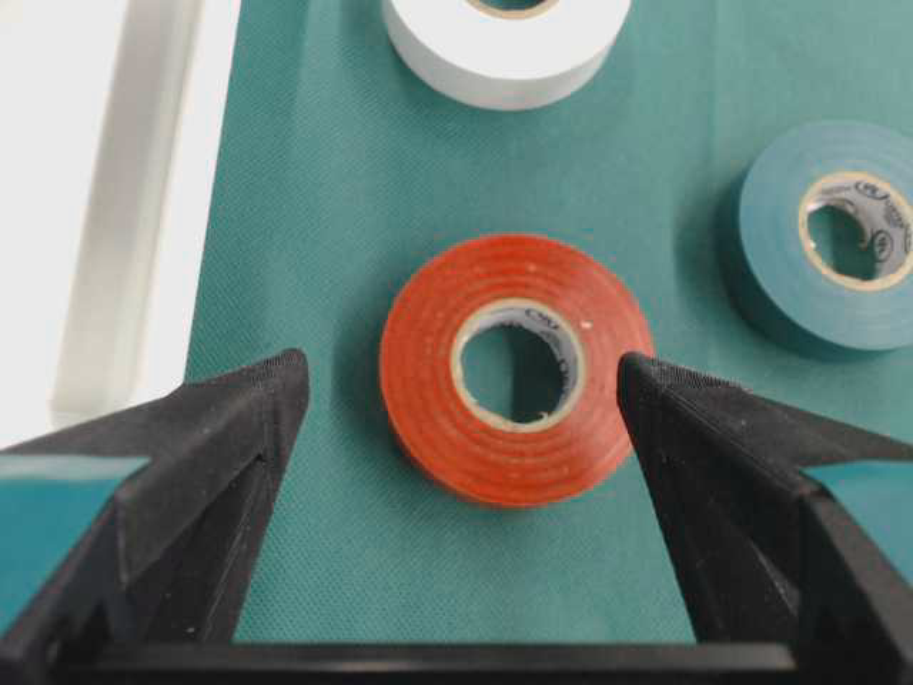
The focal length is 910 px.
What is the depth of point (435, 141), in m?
0.27
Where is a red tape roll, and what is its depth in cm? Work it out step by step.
Location: (537, 284)
Edges: (483, 503), (539, 238)
Size in the image = sqrt((539 - 483)**2 + (503 - 238)**2) = 271 px
Actual size ~ 7.3 cm
Depth = focal length * actual size / size in the image = 910 * 7.3 / 271 = 24.5 cm
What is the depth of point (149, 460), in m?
0.10
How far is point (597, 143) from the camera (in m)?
0.28
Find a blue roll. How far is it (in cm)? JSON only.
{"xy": [850, 167], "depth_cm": 26.3}
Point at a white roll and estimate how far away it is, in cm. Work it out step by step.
Location: (490, 57)
Edges: (400, 54), (607, 54)
Size in the image = 607 - 400 = 207 px
Actual size ~ 6.1 cm
Depth = focal length * actual size / size in the image = 910 * 6.1 / 207 = 26.8 cm
